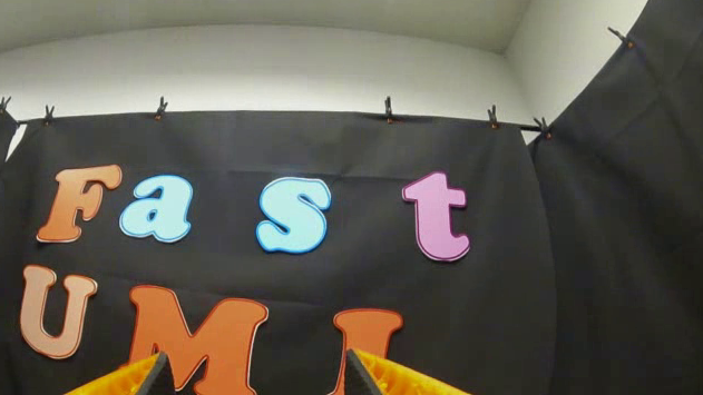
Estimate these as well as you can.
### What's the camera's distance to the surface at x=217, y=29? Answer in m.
Around 2.369 meters.

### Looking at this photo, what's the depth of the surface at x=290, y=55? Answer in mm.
Roughly 2287 millimeters from the viewpoint.

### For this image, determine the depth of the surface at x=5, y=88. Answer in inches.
71.2 inches or so.

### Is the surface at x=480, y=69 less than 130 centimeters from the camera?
no

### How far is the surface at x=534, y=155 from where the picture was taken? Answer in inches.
45.0 inches from the camera.

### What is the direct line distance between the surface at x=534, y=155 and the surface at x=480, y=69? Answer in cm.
It's about 168.1 centimeters.

